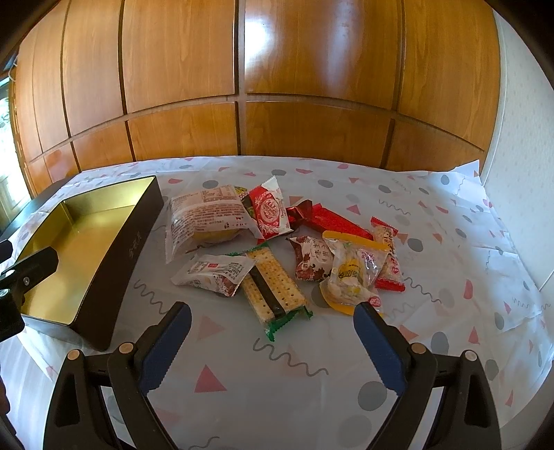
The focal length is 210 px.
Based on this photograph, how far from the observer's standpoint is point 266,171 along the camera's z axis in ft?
1.432

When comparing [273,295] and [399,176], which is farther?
[399,176]

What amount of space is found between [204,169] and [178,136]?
0.190 m

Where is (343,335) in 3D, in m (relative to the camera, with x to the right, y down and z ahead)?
(0.066, 0.088, 0.177)

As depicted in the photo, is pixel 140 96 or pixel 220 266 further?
pixel 140 96

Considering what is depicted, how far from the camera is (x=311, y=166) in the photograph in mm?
463

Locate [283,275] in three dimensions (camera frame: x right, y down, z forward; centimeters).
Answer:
(1.1, 3.4, 21.2)

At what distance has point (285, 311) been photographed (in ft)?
0.585

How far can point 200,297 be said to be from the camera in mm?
206

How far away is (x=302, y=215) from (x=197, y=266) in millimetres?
139

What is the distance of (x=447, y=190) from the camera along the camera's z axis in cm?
44.7

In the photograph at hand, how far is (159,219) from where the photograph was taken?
11.88 inches

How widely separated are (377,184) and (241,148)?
1.167ft

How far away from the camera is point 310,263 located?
0.219m

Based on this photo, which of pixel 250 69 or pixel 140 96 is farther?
pixel 140 96

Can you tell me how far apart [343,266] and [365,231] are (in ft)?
0.358

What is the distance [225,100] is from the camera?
0.443m

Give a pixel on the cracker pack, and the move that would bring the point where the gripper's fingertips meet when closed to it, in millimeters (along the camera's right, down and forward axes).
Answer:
(274,287), offset (0, 7, 70)
